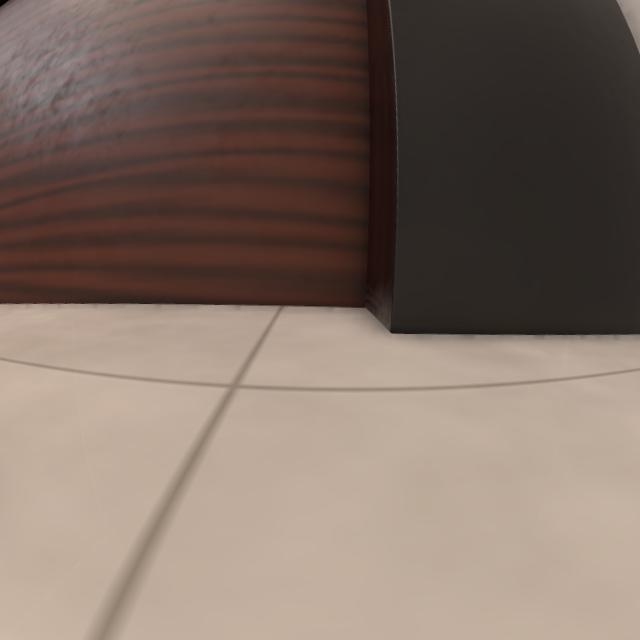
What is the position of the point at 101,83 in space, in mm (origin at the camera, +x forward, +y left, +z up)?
(326, 359, 389)

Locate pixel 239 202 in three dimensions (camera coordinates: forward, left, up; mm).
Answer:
(380, 104, 152)

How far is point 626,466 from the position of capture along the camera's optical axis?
0.229 ft

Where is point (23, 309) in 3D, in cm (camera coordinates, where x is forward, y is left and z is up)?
(34.6, 47.1, 1.7)

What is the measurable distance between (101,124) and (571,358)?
65.9cm

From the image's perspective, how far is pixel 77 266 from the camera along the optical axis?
1.273ft

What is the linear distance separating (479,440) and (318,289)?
31.8cm

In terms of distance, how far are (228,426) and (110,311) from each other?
0.331 metres

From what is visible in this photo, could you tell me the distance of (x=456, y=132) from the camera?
9.35 inches

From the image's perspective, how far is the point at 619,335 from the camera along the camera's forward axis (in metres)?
0.281

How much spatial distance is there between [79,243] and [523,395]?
0.561 m

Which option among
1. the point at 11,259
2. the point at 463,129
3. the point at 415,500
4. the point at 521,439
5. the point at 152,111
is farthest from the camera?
the point at 11,259

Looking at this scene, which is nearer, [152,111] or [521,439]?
[521,439]

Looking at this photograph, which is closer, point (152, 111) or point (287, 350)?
point (287, 350)

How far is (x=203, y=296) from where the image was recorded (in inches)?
15.88

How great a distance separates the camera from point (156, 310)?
0.358 metres

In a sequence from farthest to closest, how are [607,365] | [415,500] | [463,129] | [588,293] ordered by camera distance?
[588,293]
[463,129]
[607,365]
[415,500]

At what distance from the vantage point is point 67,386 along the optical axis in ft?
0.430

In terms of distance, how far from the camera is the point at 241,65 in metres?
0.337

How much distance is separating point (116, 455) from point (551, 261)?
14.67 inches

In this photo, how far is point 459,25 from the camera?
0.686ft

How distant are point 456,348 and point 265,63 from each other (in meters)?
0.438
